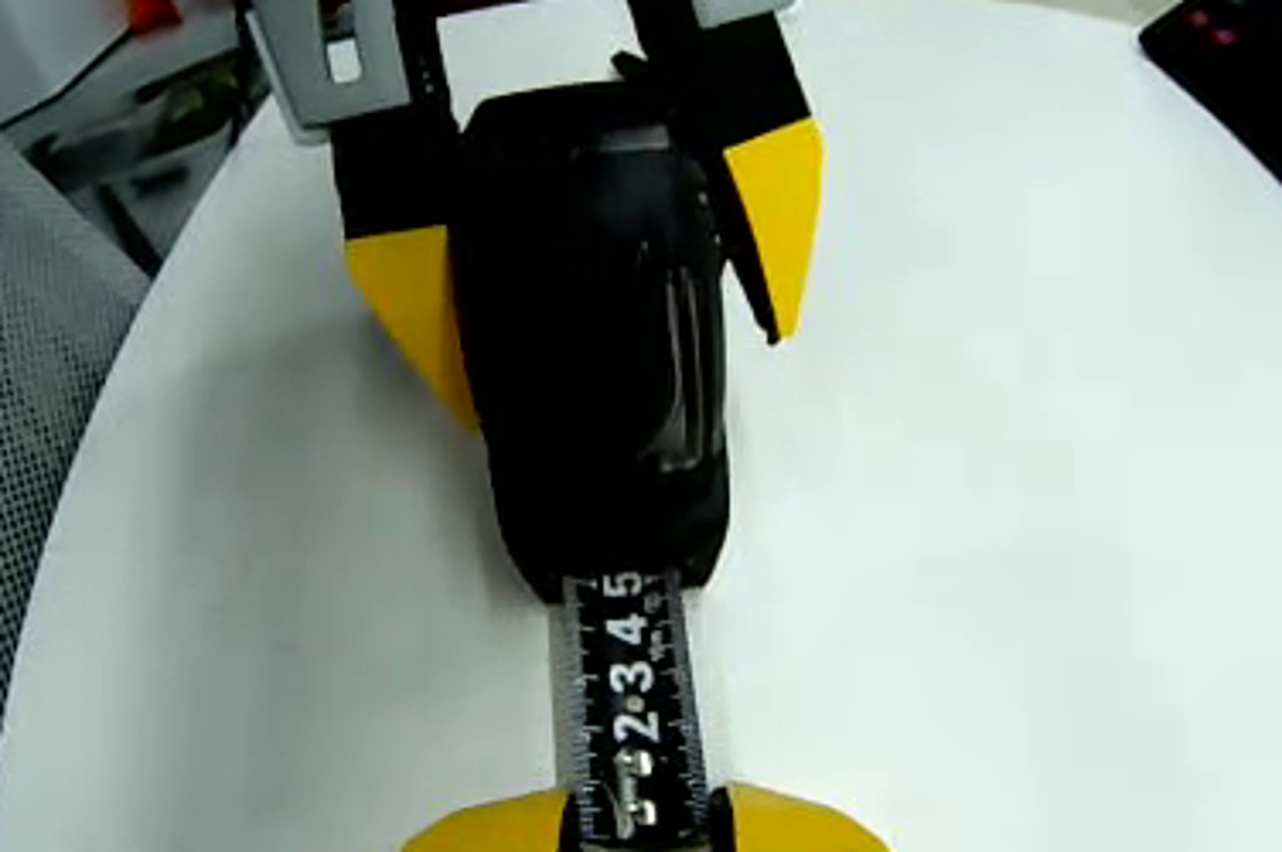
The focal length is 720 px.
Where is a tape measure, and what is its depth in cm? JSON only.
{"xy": [632, 744], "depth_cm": 11.9}
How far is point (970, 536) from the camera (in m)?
0.153
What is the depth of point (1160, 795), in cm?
11.1
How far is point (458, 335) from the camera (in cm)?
12.9
